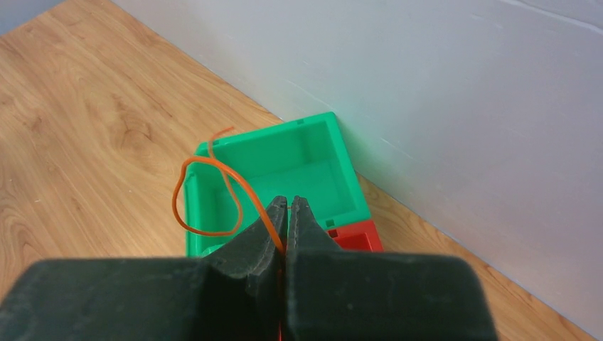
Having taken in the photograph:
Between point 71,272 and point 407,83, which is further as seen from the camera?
point 407,83

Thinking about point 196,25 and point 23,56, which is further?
point 23,56

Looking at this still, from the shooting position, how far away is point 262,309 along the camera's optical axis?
0.06m

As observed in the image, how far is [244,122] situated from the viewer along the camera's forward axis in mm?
420

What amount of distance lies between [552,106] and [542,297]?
0.21 m

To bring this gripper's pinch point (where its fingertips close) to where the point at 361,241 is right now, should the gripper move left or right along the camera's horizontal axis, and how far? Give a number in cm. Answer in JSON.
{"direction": "right", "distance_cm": 5.8}

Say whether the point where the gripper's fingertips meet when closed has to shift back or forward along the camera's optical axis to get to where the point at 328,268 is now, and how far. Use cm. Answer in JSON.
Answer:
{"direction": "back", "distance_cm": 11.6}

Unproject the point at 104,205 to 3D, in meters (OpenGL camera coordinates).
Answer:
(-0.242, -0.046, -0.378)

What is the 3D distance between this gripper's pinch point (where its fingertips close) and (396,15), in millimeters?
133

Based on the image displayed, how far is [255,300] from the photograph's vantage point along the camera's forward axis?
0.05 meters

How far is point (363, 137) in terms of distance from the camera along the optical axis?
0.30 m

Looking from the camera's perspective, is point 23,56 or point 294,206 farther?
point 23,56

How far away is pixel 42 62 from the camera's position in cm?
53.5

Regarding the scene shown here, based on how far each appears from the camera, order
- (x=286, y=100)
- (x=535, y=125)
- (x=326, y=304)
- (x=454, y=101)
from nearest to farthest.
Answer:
(x=326, y=304) < (x=535, y=125) < (x=454, y=101) < (x=286, y=100)

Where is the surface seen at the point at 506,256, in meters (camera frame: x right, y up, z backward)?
(0.188, -0.079, -0.272)

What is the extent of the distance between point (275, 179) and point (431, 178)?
0.17 metres

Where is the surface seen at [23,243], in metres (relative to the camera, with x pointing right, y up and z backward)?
(-0.331, -0.090, -0.364)

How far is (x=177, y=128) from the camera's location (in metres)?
0.43

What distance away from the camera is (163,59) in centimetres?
50.5

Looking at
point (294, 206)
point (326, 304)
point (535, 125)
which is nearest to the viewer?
point (326, 304)

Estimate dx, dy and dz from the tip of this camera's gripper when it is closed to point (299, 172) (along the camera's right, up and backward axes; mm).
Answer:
(7, 13, -219)

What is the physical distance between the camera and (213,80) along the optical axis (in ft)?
1.53

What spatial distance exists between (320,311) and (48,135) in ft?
1.84

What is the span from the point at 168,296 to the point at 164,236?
0.35 metres

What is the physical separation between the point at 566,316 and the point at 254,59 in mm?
394

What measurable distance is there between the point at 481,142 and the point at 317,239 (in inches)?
6.59

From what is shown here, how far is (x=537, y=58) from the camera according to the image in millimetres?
145
